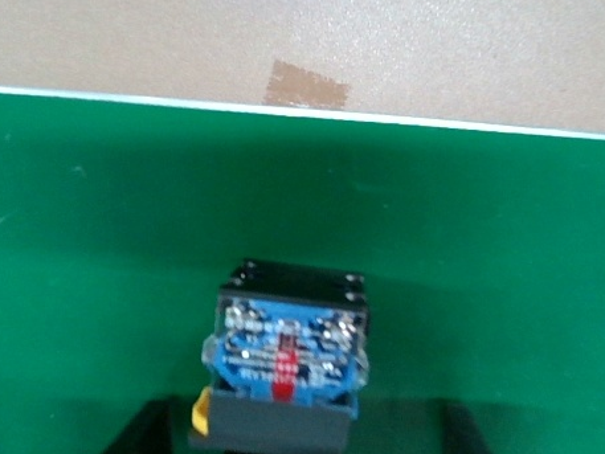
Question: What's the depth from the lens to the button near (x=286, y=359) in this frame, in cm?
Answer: 10.8 cm.

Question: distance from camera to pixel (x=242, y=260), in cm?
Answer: 13.2 cm.

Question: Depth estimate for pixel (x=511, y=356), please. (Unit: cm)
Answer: 13.3 cm.

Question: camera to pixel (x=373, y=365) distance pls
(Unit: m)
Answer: 0.137 m.

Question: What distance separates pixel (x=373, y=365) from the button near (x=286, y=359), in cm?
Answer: 3.8 cm.

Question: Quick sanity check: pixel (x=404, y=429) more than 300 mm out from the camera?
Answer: No.

